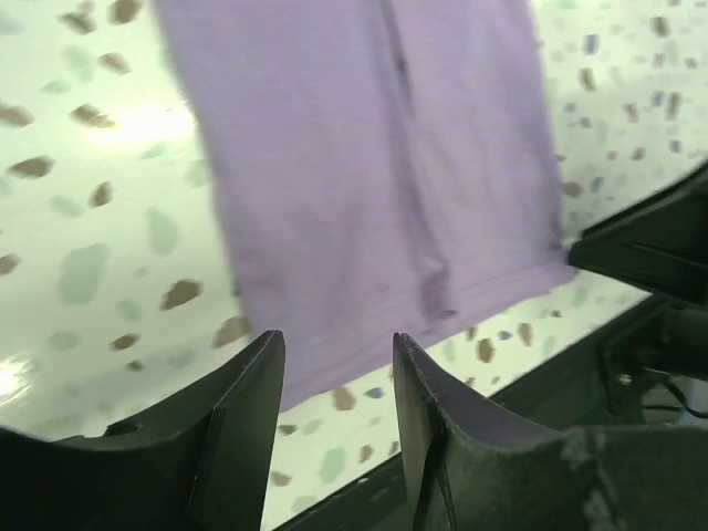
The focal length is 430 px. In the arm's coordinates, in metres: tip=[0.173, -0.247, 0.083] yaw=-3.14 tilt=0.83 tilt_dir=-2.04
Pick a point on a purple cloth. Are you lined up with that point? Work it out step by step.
Purple cloth: pixel (377, 135)
Going straight down, the gripper lands at: (270, 298)
Offset right in the picture ≈ 0.062 m
Offset up in the picture ≈ 0.088 m
Picture right, in the arm's axes = (cos(yaw), sin(yaw)) = (cos(-3.14), sin(-3.14)) = (-1.000, -0.002)
Picture up, in the arm's axes = (-sin(yaw), cos(yaw)) = (0.002, -1.000)
Move = offset right · picture right + offset up · picture up = 0.062 · (-1.000, -0.002) + 0.088 · (0.002, -1.000) = (-0.062, -0.088) m
Target = tip + move = (0.173, -0.247) + (-0.062, -0.088) = (0.111, -0.335) m
Length of the move = √((-0.062)² + (-0.088)²) = 0.108 m
Lined up (within 0.02 m)? 0.108 ≥ 0.02, so no
